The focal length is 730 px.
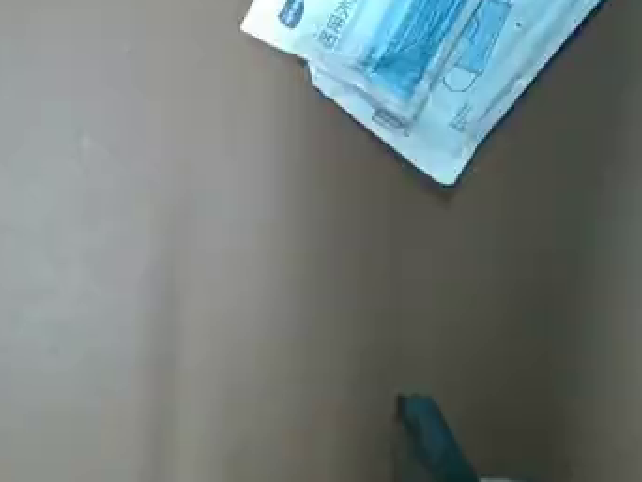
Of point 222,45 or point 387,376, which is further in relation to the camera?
point 387,376

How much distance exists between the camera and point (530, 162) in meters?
0.60

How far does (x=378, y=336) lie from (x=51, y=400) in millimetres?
277

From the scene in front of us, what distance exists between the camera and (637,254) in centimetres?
63.9

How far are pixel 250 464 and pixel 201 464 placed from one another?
0.137ft

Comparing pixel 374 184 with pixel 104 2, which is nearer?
pixel 104 2

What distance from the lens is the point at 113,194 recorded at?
559 mm

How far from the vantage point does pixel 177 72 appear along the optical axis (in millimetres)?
541

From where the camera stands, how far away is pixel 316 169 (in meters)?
0.58

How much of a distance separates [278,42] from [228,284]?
0.20 m

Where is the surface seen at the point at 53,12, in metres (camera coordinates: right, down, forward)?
(-0.200, -0.172, 0.514)

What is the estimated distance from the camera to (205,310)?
59.7 cm

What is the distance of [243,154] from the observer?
566mm

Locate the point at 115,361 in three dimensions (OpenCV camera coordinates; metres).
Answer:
(-0.171, 0.099, 0.598)

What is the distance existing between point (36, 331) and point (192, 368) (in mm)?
132

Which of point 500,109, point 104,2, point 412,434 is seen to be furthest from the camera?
point 500,109

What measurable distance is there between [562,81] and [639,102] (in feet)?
0.21

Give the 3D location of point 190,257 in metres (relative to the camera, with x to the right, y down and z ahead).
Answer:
(-0.106, 0.013, 0.583)

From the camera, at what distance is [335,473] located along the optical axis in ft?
2.15

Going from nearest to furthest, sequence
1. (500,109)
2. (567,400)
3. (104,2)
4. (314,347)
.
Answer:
1. (104,2)
2. (500,109)
3. (314,347)
4. (567,400)

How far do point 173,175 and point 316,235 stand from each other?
12.4 centimetres

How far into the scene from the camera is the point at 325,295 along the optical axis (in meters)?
0.61

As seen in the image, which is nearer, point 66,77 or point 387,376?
point 66,77
